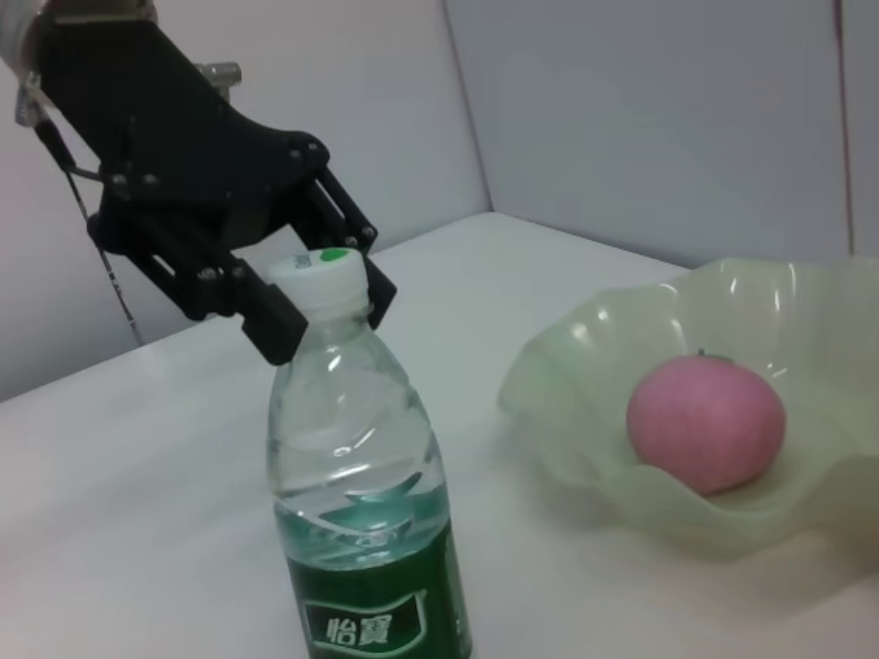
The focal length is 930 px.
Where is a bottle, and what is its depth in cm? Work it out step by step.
Location: (355, 460)
Edge pixels: (276, 516), (445, 486)
Size in pixels = √((445 − 276)² + (516 − 486)²) = 172 px
Real size ≈ 5.5 cm
Depth = focal length × real size ÷ size in pixels = 930 × 5.5 ÷ 172 = 29.7 cm
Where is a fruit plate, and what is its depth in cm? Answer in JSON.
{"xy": [791, 320], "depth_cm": 49.6}
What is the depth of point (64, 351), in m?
0.838
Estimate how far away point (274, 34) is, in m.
0.803
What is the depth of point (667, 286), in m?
0.523
